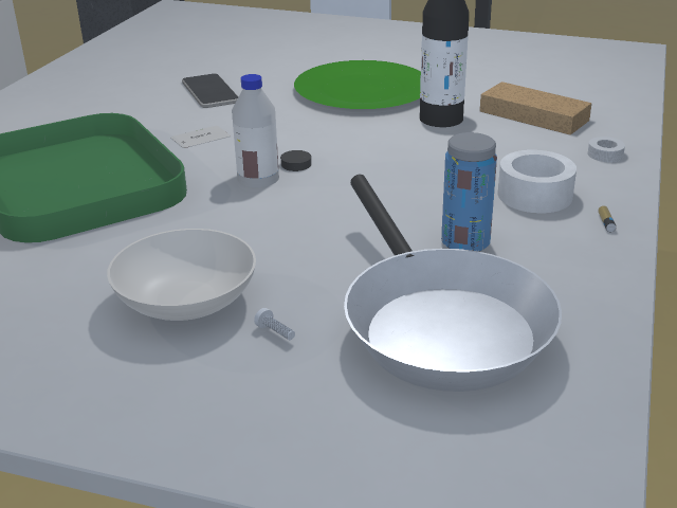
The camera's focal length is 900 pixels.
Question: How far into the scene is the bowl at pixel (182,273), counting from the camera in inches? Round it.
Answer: around 44 in

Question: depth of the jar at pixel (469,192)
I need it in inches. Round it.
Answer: around 44 in

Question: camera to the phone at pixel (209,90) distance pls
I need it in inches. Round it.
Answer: around 66 in

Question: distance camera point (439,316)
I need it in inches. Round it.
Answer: around 41 in

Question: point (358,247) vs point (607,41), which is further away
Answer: point (607,41)

